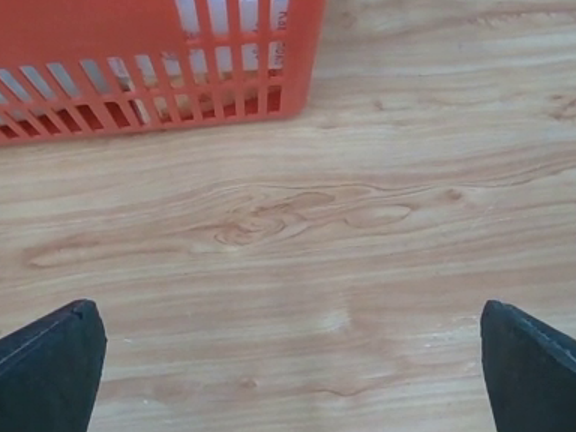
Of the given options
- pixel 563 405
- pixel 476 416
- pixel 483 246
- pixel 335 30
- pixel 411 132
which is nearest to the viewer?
pixel 563 405

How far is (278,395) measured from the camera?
0.39 metres

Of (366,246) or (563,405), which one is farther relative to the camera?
(366,246)

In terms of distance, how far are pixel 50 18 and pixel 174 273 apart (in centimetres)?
17.6

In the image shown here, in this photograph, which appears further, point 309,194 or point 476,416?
point 309,194

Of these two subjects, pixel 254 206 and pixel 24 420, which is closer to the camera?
pixel 24 420

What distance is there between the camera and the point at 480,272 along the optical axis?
1.349 feet

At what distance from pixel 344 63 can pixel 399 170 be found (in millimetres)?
92

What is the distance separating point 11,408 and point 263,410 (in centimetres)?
29.9

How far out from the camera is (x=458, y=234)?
0.42m

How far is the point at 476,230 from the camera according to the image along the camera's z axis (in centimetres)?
42.1

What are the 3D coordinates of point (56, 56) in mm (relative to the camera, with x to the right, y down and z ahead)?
(-122, -84, 342)

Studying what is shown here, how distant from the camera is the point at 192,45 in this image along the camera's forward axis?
0.34 meters

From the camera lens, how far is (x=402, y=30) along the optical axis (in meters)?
0.48

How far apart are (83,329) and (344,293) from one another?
28.7cm

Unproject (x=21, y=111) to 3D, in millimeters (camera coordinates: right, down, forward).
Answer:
(-164, -64, 400)

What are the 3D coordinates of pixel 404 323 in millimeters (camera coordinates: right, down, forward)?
(73, 68, 402)

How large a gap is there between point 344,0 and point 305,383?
28.4 cm

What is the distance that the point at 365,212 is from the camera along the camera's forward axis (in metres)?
0.43

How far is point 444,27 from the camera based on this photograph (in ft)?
1.57

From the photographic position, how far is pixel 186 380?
1.295ft

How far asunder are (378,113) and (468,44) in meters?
0.09

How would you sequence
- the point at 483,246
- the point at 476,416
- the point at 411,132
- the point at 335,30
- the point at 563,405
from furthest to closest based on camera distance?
the point at 335,30, the point at 411,132, the point at 483,246, the point at 476,416, the point at 563,405
